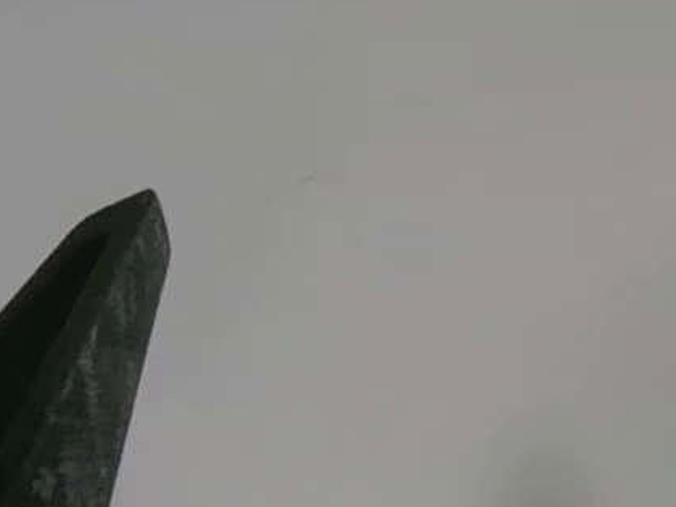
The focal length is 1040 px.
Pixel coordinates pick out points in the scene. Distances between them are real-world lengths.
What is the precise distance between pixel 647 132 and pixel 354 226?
0.257 feet

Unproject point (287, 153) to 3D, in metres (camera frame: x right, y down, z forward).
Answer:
(-0.013, -0.027, 0.284)

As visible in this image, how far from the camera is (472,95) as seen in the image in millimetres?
278

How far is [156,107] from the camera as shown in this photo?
30.5 cm

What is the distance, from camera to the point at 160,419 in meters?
0.255

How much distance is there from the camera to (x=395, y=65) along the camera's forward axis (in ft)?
0.951

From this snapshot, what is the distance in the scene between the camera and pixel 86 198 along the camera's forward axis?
295 mm

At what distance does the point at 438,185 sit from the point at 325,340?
50mm

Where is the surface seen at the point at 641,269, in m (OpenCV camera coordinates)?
(0.072, 0.004, 0.239)

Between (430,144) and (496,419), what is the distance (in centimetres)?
7.9

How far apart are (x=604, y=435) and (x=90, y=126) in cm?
17.2

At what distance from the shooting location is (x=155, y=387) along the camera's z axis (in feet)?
0.852

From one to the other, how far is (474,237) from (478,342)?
0.093 feet

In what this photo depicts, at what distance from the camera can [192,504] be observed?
0.242 m

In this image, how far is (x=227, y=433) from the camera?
248 millimetres

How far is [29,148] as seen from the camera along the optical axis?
31.0 cm

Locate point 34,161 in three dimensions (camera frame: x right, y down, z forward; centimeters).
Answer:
(-8.4, -2.6, 30.7)

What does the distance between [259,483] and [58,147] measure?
0.402 ft
